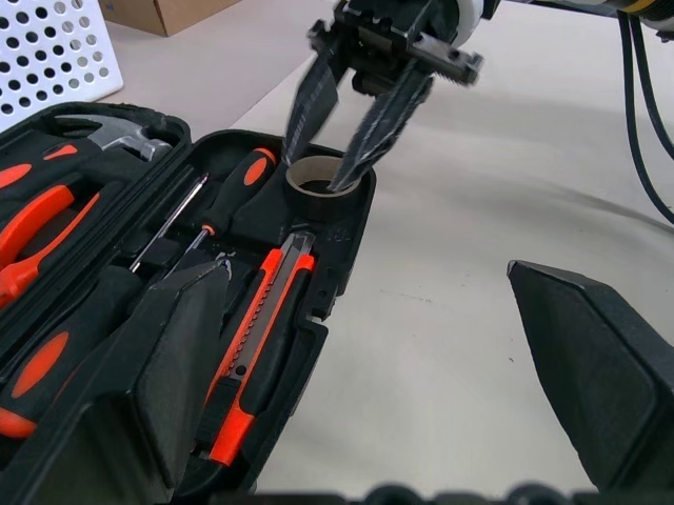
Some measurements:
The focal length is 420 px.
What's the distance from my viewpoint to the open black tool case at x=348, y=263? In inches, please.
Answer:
9.6 in
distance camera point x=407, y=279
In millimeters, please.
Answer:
290 mm
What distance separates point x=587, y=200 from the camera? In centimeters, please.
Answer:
34.3 cm
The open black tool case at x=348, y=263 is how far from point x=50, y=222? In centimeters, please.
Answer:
19.3 cm
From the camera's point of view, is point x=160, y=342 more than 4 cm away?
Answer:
yes
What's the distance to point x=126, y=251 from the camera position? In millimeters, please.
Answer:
249 mm
